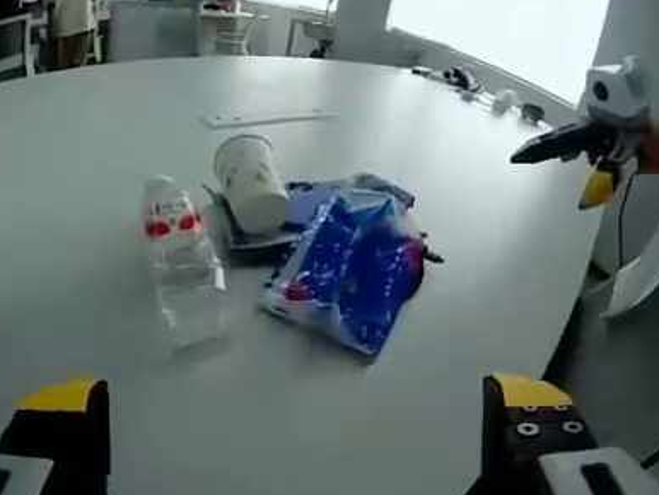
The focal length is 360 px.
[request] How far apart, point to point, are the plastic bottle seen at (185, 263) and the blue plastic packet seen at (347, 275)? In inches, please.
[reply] 5.1 in
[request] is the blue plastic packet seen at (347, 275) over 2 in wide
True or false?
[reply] true
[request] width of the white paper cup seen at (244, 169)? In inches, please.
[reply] 2.1 in
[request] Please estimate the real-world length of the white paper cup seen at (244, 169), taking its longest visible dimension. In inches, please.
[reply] 4.0 in
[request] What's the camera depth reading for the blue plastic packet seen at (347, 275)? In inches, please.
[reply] 11.5 in
